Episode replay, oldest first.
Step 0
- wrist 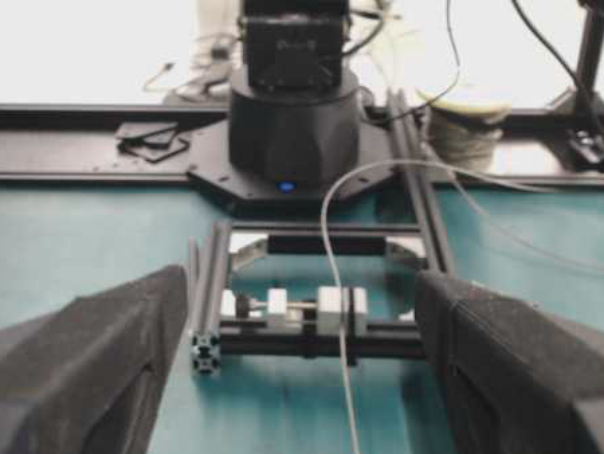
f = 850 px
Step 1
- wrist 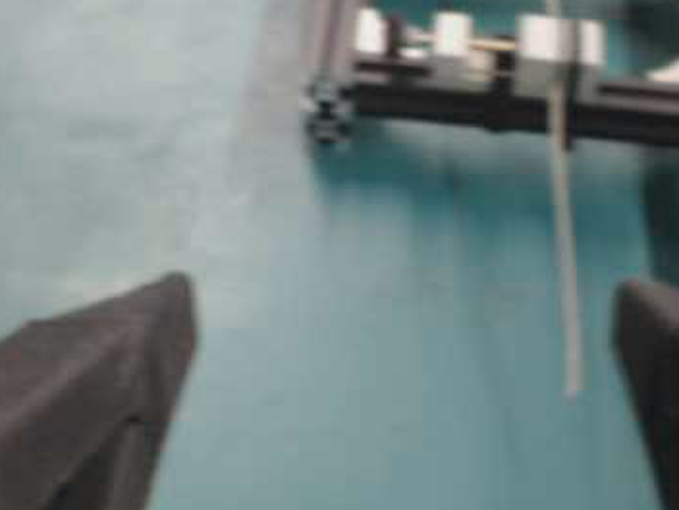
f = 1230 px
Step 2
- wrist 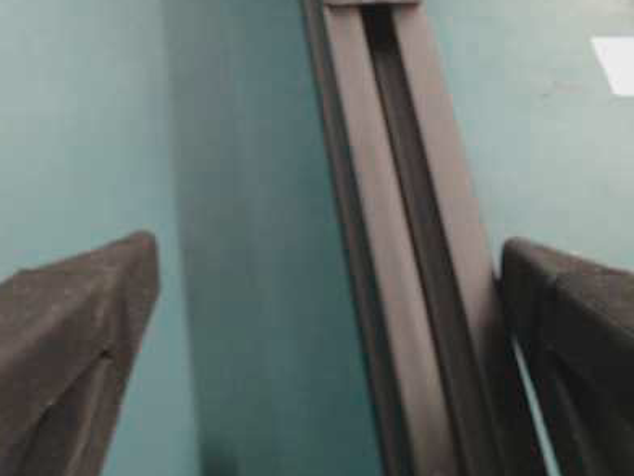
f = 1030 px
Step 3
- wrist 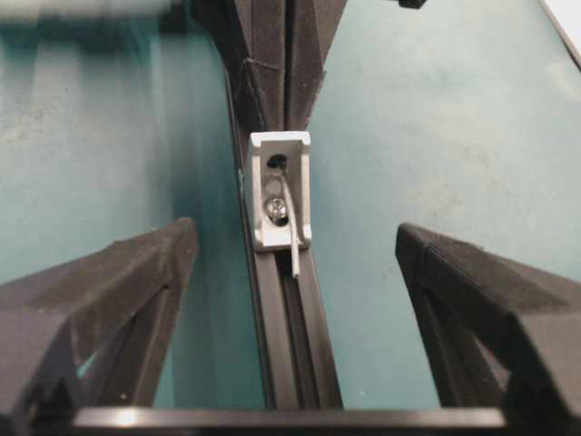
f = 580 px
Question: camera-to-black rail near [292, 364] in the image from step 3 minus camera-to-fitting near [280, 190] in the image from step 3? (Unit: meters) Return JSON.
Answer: {"value_m": -0.028}

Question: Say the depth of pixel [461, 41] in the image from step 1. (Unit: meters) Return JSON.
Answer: {"value_m": 0.489}

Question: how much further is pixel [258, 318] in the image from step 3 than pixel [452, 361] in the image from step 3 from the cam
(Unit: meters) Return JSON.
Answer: {"value_m": 0.051}

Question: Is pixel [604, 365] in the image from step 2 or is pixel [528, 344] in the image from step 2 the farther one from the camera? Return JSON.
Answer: {"value": "pixel [528, 344] in the image from step 2"}

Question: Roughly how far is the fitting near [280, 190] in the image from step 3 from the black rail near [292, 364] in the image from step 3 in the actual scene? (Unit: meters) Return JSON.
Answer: {"value_m": 0.059}

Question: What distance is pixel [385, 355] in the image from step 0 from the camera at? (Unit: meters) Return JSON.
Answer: {"value_m": 0.570}

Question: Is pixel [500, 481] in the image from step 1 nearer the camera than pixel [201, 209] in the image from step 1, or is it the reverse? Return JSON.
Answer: {"value": "pixel [500, 481] in the image from step 1"}

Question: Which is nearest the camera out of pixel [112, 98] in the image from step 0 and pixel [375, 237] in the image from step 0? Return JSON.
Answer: {"value": "pixel [375, 237] in the image from step 0"}

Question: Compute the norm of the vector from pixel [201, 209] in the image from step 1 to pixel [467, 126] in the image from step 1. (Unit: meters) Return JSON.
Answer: {"value_m": 0.114}

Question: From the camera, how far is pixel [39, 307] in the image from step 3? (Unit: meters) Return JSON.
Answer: {"value_m": 0.096}

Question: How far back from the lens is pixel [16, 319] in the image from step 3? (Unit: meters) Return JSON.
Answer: {"value_m": 0.094}

